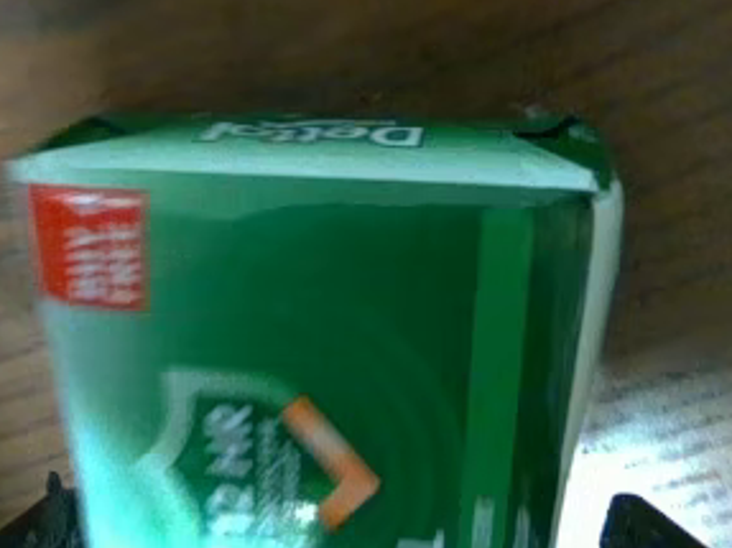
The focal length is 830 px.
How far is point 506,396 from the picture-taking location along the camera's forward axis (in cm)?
7.1

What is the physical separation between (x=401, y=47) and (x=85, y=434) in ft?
0.171

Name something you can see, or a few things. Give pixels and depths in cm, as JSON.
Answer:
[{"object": "carton", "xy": [302, 312], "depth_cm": 7.1}]

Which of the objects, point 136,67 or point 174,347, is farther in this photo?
point 136,67

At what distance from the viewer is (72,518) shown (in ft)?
0.279

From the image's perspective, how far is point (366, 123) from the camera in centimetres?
8.9

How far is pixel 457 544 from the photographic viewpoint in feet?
0.251

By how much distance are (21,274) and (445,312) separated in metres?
0.065

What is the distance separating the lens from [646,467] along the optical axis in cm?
10.9

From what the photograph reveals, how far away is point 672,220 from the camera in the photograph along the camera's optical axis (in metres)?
0.096

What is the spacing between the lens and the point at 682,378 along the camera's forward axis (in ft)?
0.338

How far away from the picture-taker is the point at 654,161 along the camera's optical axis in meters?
0.093

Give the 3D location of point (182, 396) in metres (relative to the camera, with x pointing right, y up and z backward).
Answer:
(-0.017, -0.011, -0.074)

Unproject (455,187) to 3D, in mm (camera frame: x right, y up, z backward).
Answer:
(7, 7, -66)

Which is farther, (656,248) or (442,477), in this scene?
(656,248)
